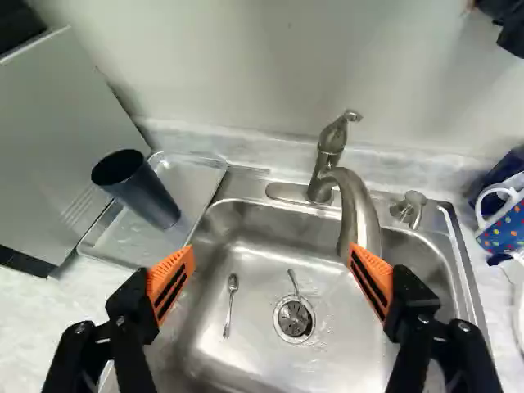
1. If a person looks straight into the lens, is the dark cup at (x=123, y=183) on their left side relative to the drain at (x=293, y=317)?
no
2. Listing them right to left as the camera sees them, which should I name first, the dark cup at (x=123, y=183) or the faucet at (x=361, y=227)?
the faucet
